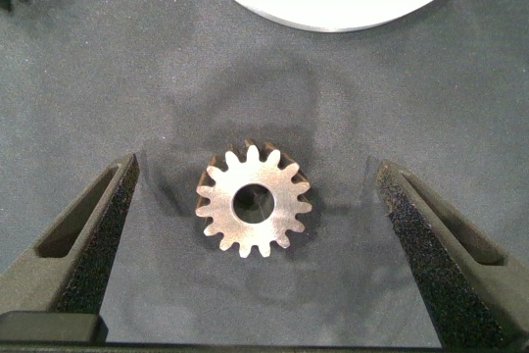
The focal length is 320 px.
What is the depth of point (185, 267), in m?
0.146
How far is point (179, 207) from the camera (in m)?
0.139
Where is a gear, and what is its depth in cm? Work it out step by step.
Pixel: (252, 200)
Endpoints: (210, 163), (286, 230)
Span in pixels = sqrt((286 - 210)**2 + (230 - 163)**2) = 101 px
Real span ~ 3.9 cm
Distance from the camera = focal length * real span / span in pixels = 320 * 3.9 / 101 = 12.4 cm
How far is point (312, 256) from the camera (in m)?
0.146
